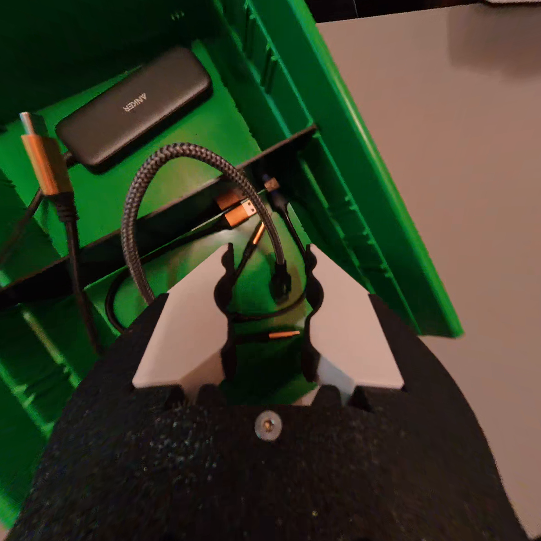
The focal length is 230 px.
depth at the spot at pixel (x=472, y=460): 48 mm
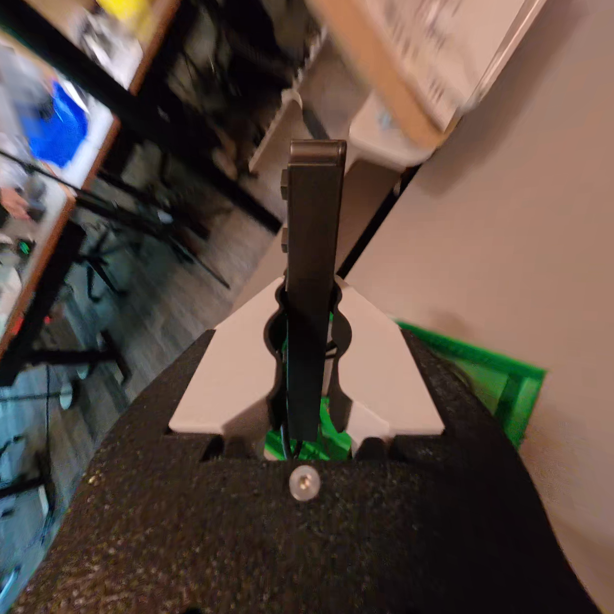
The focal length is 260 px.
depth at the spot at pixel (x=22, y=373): 2753 mm
